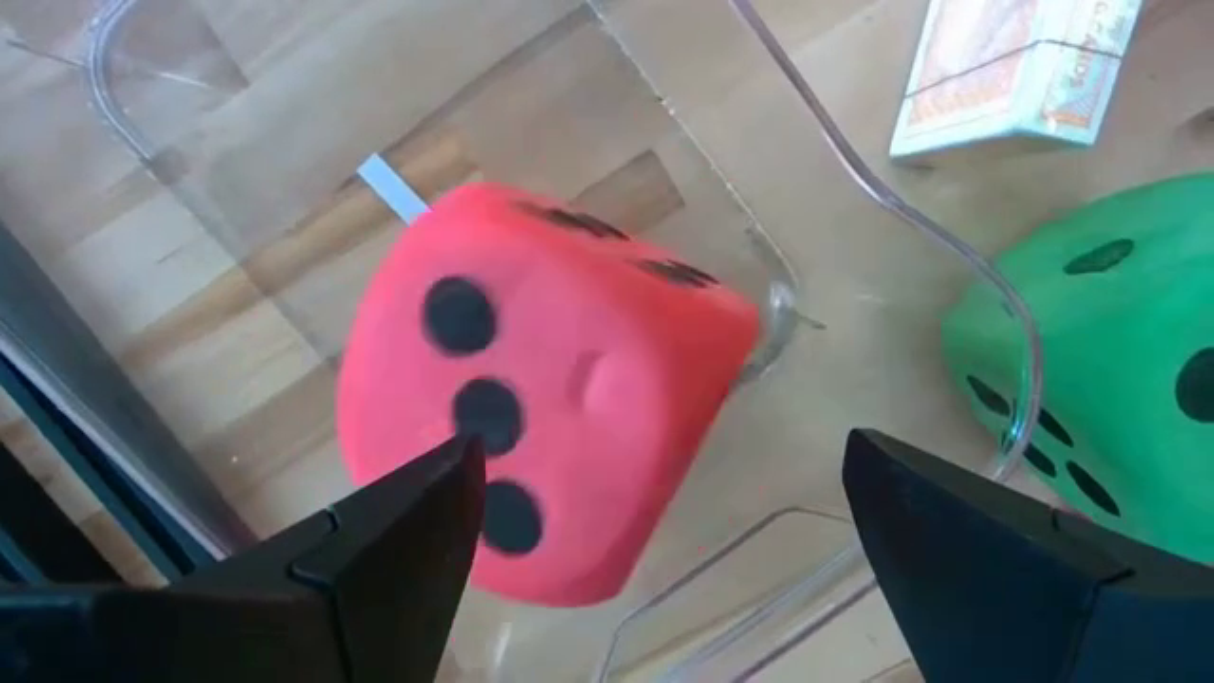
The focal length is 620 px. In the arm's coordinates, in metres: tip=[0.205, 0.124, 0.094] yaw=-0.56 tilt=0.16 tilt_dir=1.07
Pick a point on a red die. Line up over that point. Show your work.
Red die: pixel (541, 437)
Going straight down, the gripper lands at: (661, 417)
Gap right in the picture ≈ -0.025 m
Gap up in the picture ≈ -0.005 m
Picture right, in the arm's axes = (cos(yaw), sin(yaw)) = (cos(-0.56), sin(-0.56)) = (0.847, -0.531)
Picture up, in the arm's axes = (-sin(yaw), cos(yaw)) = (0.531, 0.847)
Move = gap right * picture right + gap up * picture up = -0.025 * (0.847, -0.531) + (-0.005) * (0.531, 0.847) = (-0.024, 0.009) m
Goal = tip + move = (0.205, 0.124) + (-0.024, 0.009) = (0.181, 0.133) m
Distance to move = sqrt((-0.024)^2 + 0.009^2) = 0.026 m
Lined up to begin with (within 0.02 m)? 0.026 >= 0.02, so no
